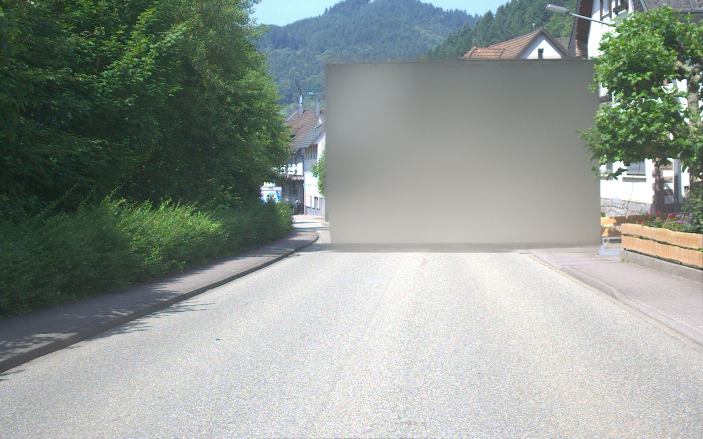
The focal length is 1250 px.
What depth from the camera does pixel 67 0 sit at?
26.5 meters

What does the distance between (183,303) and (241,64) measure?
17.0 metres

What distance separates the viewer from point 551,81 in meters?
78.8

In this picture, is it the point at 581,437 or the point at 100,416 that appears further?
the point at 100,416

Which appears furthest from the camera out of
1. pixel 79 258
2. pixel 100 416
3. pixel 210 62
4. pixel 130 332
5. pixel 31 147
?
pixel 210 62

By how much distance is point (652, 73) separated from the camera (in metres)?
31.4

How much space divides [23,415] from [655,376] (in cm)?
549

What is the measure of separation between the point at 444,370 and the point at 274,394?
1.86 m

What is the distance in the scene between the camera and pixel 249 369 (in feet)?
39.3

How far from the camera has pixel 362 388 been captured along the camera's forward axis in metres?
10.4

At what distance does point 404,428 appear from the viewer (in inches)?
339

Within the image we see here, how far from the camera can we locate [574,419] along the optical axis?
8.94 meters

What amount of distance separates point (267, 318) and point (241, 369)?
541 cm

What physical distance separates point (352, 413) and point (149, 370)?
3.87m

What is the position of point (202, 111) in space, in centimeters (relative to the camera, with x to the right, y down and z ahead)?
(-423, -298, 3617)

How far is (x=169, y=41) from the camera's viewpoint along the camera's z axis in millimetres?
32165

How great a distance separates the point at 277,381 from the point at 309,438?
2837 mm

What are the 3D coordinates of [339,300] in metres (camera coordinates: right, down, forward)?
(-0.15, 1.33, 19.60)

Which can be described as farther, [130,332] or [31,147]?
[31,147]

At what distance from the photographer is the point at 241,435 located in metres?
8.41

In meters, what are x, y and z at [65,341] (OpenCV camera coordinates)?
(-3.30, 1.46, 14.59)

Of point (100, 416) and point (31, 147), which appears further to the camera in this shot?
point (31, 147)

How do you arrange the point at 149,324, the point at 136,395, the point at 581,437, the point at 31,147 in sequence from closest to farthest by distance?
the point at 581,437 → the point at 136,395 → the point at 149,324 → the point at 31,147
